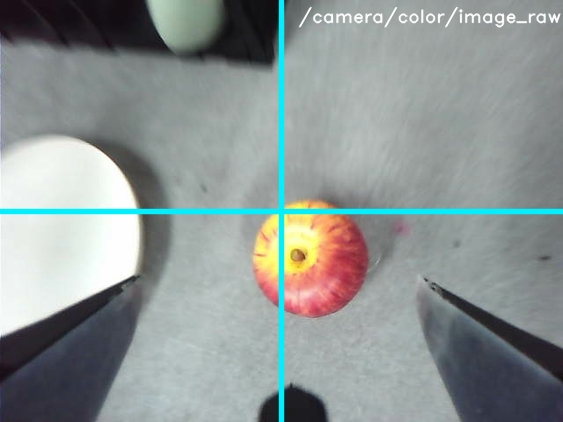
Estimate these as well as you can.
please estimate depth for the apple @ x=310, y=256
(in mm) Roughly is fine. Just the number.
229

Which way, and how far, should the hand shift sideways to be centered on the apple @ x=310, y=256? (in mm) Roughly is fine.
right: 13

